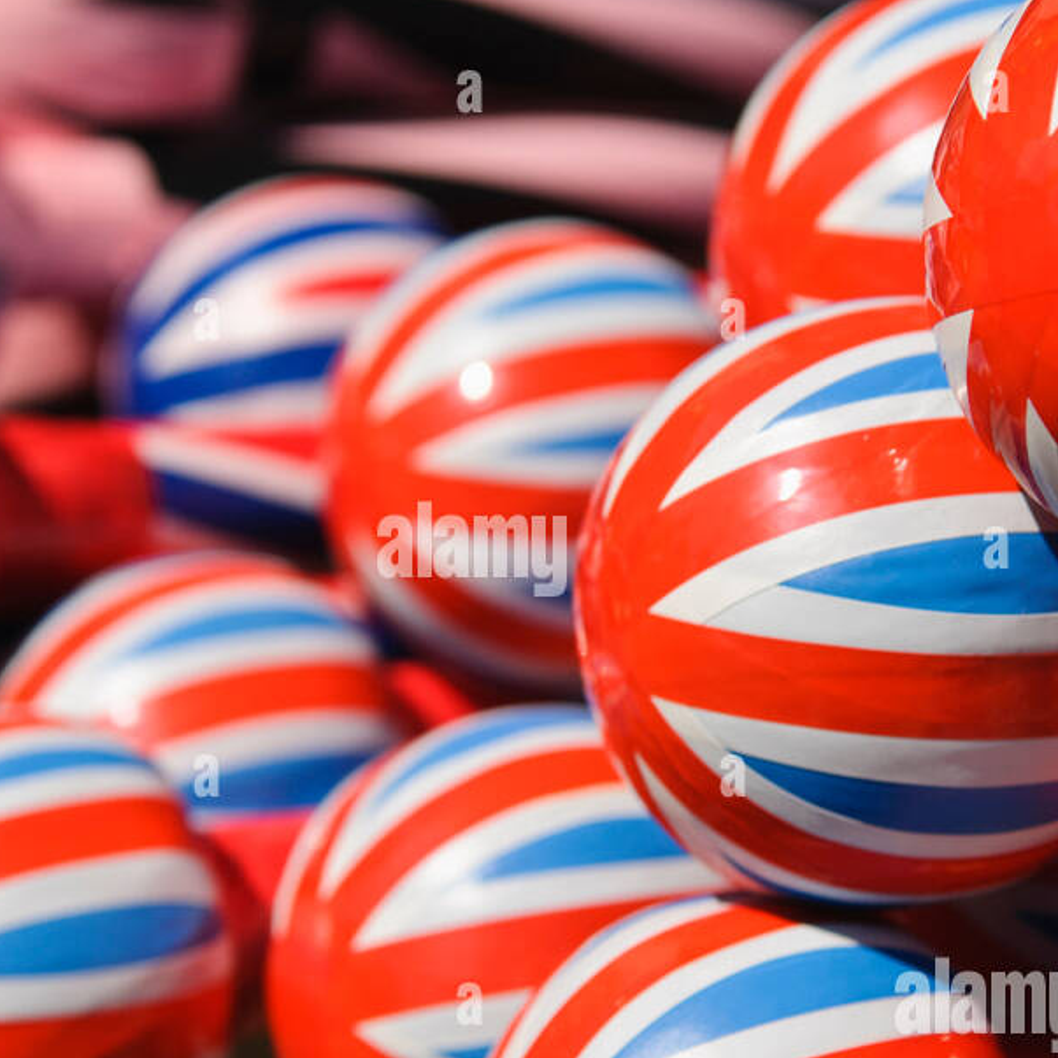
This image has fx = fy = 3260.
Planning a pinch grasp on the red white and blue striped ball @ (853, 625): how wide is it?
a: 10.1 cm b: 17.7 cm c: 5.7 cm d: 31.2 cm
a
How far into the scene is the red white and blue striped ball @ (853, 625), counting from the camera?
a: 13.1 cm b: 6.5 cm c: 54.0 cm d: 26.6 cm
c
